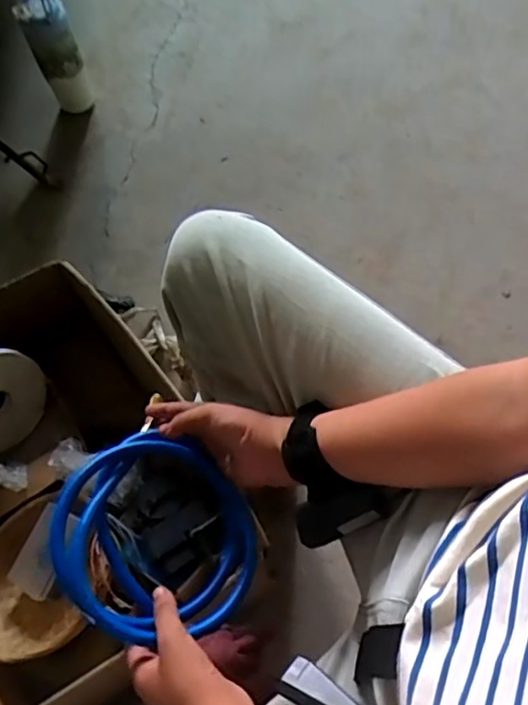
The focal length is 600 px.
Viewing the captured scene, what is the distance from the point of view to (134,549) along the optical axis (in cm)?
79.5

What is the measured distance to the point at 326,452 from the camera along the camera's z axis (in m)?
0.460

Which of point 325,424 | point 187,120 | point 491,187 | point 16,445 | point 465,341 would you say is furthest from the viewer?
point 187,120

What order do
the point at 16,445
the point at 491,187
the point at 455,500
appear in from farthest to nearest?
the point at 491,187 > the point at 16,445 > the point at 455,500

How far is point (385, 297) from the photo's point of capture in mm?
1102

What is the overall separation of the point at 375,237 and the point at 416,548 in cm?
81.7

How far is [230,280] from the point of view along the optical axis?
0.545m

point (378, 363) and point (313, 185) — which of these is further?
point (313, 185)

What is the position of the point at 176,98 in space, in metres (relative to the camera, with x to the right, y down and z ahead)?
(-0.191, -0.559, 1.341)

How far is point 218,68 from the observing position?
4.508 ft

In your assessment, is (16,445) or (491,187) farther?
(491,187)

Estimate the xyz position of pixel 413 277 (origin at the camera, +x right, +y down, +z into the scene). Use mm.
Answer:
(278, -139, 1109)

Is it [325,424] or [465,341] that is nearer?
[325,424]

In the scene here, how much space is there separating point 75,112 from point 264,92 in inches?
16.55

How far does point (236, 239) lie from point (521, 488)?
1.104 ft

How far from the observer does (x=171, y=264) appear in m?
0.590

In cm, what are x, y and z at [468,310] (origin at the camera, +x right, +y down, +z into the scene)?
(37.0, -7.6, 107.7)

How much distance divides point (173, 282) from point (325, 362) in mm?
183

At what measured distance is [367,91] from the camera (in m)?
1.428

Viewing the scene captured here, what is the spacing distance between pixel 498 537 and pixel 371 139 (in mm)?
1037

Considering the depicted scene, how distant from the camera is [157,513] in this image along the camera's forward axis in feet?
2.690

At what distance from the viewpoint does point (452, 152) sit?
1235 mm

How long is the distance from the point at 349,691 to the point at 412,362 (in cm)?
24.9
